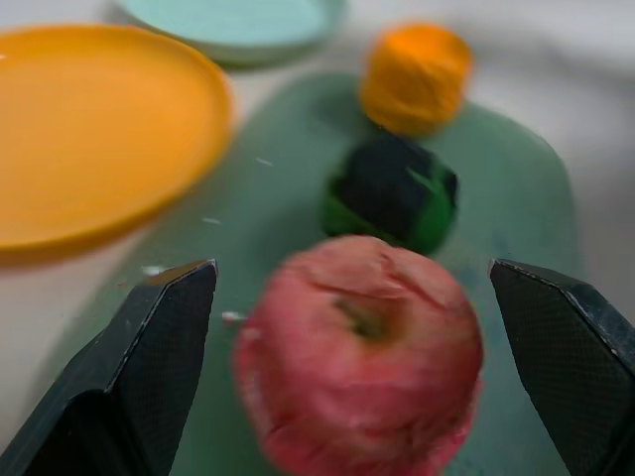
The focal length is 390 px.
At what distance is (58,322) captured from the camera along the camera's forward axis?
0.162 metres

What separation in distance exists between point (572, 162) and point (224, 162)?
0.229 metres

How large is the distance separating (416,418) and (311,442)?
0.086ft

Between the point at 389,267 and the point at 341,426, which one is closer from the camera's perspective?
the point at 341,426

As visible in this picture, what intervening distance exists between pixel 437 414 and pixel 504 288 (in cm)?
3.5

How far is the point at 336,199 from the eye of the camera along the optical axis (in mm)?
162

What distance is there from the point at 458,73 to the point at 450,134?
0.048 metres

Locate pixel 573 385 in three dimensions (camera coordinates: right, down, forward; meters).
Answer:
(0.046, 0.026, 0.069)

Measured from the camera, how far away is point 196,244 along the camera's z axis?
0.191 metres

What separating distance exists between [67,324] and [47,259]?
39 mm

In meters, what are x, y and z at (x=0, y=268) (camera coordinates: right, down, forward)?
(-0.144, 0.013, 0.175)

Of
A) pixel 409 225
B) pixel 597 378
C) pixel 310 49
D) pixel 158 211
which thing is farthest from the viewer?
pixel 310 49

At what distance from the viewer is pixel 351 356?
9.5 cm

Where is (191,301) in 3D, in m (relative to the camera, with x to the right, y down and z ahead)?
(-0.027, 0.013, 0.083)

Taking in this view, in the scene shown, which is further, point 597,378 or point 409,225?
point 409,225

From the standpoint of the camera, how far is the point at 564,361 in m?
0.071

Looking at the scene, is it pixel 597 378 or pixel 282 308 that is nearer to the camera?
pixel 597 378

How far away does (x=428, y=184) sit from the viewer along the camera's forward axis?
155 mm

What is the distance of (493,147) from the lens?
10.28 inches

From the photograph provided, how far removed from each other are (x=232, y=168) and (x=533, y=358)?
0.185 meters

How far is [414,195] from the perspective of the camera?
15.3cm

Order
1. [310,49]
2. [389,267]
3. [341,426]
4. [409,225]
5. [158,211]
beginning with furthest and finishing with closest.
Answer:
1. [310,49]
2. [158,211]
3. [409,225]
4. [389,267]
5. [341,426]

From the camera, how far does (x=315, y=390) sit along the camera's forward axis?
9.1cm
